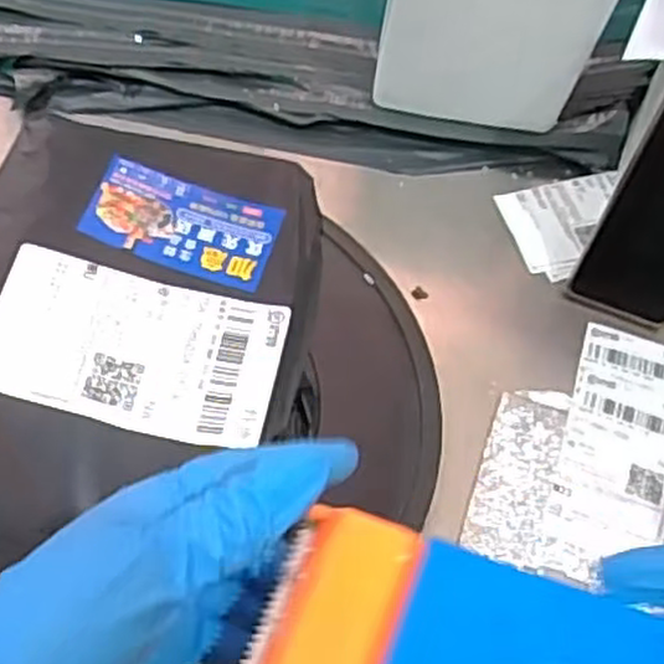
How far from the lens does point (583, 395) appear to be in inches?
24.23

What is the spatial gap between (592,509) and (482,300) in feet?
0.561

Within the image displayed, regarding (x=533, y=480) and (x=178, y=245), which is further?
(x=533, y=480)

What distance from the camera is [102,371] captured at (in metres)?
0.364

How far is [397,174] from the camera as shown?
27.74 inches

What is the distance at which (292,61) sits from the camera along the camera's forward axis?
0.725 meters

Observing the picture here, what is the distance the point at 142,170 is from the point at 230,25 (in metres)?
0.370

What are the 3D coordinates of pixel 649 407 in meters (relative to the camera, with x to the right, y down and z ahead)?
(0.214, 0.054, 0.618)

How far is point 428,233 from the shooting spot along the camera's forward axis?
683 mm

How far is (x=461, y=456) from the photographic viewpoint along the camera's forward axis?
0.578m

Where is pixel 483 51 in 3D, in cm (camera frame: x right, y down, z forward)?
(10.5, -20.0, 65.5)

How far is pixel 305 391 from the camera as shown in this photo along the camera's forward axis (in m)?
0.539

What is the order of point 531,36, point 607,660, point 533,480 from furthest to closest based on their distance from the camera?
point 531,36 → point 533,480 → point 607,660

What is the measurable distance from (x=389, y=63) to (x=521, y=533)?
1.196 feet

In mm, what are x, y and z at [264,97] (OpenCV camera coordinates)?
(-57, -188, 706)

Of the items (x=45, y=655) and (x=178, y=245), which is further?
(x=178, y=245)

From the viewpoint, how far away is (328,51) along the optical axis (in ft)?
2.411

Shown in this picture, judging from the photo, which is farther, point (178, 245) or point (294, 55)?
point (294, 55)

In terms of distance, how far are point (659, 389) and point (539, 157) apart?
0.209m

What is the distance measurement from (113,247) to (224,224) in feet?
0.182

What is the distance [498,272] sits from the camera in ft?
2.198

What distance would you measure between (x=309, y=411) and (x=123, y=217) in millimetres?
186

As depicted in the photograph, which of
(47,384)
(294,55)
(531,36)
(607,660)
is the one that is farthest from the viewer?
(294,55)
